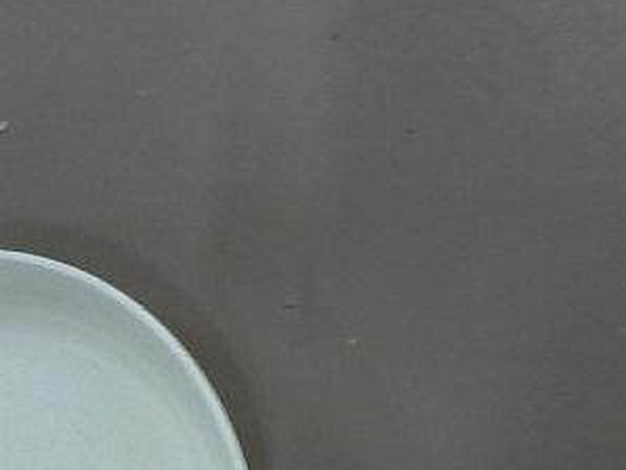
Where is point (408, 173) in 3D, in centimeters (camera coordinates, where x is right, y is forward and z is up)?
(3.2, 32.2, 2.1)

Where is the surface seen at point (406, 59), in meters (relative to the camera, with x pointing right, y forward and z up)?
(0.032, 0.327, 0.060)

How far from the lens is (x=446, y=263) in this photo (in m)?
0.314

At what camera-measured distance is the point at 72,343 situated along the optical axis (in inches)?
13.46

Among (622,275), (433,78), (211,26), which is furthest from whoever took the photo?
(211,26)

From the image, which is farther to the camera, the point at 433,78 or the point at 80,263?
the point at 80,263

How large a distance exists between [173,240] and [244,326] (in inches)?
1.57

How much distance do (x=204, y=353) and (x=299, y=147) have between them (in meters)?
0.076

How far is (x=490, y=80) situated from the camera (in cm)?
31.8

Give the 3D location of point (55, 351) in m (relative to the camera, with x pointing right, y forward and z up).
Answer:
(-0.087, 0.344, -0.039)

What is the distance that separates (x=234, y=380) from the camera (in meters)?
0.328

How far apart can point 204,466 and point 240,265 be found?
0.216 feet

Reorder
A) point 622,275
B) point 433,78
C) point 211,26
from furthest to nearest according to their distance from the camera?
point 211,26 > point 433,78 > point 622,275

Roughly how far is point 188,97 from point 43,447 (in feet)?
0.420

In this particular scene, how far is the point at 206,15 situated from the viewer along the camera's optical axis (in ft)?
1.145

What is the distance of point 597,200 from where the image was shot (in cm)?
30.4

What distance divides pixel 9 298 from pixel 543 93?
0.192 metres

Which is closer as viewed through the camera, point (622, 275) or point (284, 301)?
point (622, 275)

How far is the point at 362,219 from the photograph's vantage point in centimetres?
32.4

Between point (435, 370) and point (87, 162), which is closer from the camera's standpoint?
point (435, 370)

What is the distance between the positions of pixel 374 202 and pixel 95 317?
0.100 meters

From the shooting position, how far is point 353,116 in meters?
0.329

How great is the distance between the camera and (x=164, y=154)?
346 millimetres
